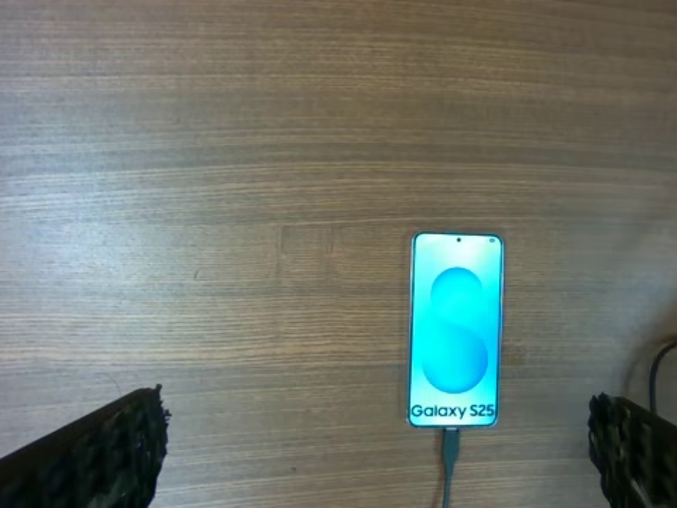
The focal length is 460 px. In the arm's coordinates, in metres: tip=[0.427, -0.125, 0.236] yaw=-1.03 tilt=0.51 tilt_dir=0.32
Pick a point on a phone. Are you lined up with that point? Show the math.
Phone: at (457, 258)
Going straight down, the gripper lands at: (344, 314)
Gap right in the image ≈ 0.085 m
Gap up in the image ≈ 0.042 m
Image right, in the arm's axes = (cos(yaw), sin(yaw)) = (cos(-1.03), sin(-1.03)) = (0.515, -0.857)
Image up, in the arm's axes = (-sin(yaw), cos(yaw)) = (0.857, 0.515)
Move = gap right * image right + gap up * image up = 0.085 * (0.515, -0.857) + 0.042 * (0.857, 0.515) = (0.080, -0.051) m
Goal = tip + move = (0.427, -0.125) + (0.080, -0.051) = (0.507, -0.176) m
Distance to move = sqrt(0.080^2 + (-0.051)^2) = 0.095 m
Lined up (within 0.02 m)? 0.095 >= 0.02, so no
